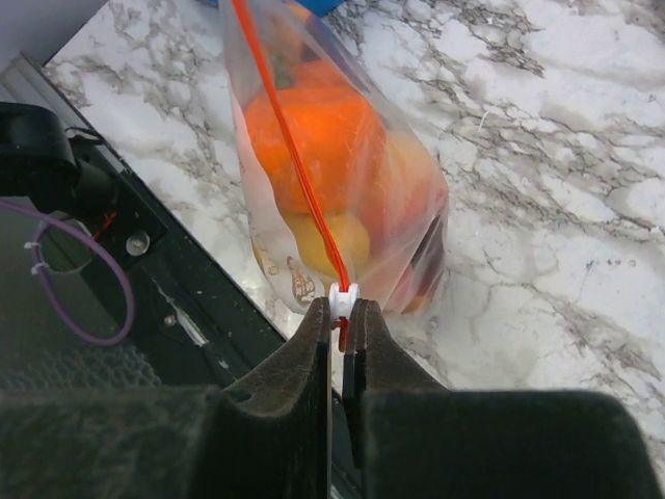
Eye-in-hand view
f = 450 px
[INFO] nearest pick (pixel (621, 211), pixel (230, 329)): pixel (621, 211)
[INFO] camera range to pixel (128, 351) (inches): 20.0
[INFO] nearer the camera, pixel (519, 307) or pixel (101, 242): pixel (519, 307)
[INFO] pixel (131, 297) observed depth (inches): 20.4
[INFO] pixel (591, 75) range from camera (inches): 17.1
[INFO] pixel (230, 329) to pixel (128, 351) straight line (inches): 4.8
